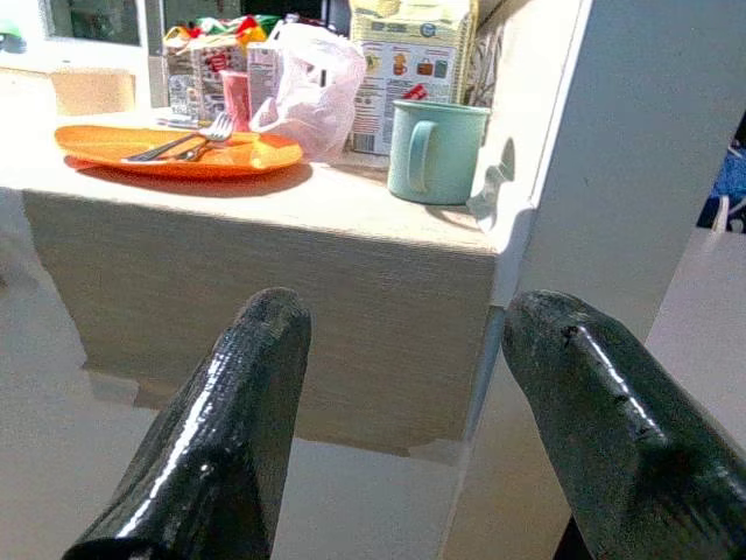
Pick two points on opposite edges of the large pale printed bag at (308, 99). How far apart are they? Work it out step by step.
Physical size ≈ 11.9 cm
Endpoints: (296, 139), (331, 32)
Size in the image = √((331 - 296)² + (139 - 32)²) = 113 px
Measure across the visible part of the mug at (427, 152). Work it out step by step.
Physical size ≈ 7.2 cm
Endpoints: (391, 149), (475, 156)
Size in the image = √((475 - 391)² + (156 - 149)²) = 84 px
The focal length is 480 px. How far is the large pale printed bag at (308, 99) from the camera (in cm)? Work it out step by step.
Depth = focal length · physical size / size in the image = 480 · 11.9 / 113 = 50.5 cm
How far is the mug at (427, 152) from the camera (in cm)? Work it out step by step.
Depth = focal length · physical size / size in the image = 480 · 7.2 / 84 = 41.1 cm
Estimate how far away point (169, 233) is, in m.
0.331
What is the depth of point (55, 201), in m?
0.332
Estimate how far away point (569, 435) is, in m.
0.078
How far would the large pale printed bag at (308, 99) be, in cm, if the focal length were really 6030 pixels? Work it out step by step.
Depth = focal length · physical size / size in the image = 6030 · 11.9 / 113 = 635.0 cm
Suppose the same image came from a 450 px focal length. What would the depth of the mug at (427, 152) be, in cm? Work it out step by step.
Depth = focal length · physical size / size in the image = 450 · 7.2 / 84 = 38.6 cm
